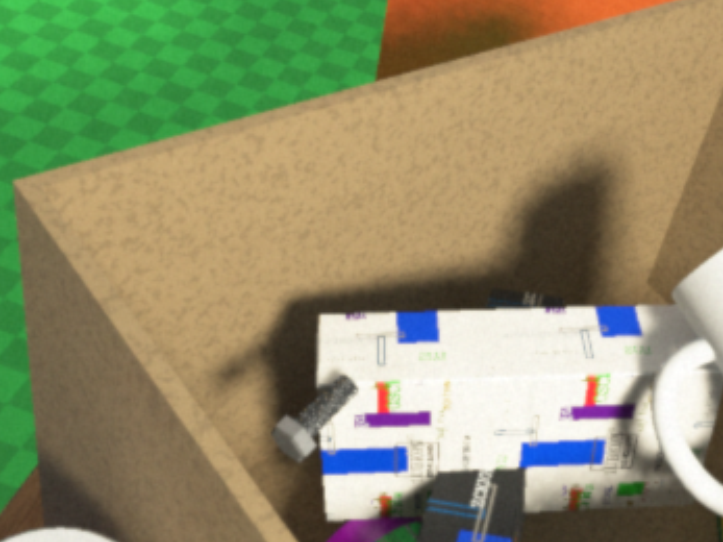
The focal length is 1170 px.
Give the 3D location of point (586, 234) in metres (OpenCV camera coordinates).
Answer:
(0.127, -0.020, 0.653)

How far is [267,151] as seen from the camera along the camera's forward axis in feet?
1.508

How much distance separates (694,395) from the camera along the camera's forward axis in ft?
1.518

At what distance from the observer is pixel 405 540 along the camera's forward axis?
1.670ft

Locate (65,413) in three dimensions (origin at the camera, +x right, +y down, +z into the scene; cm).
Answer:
(-10.9, 5.3, 44.9)

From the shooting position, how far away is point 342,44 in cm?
221.9

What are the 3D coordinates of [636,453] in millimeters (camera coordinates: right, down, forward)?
(116, 77, 487)

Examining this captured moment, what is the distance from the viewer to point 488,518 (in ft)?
1.550

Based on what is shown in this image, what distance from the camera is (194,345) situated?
512 millimetres

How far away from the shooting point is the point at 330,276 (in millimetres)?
537

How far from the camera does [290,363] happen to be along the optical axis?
0.564m

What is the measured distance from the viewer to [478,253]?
0.598 metres
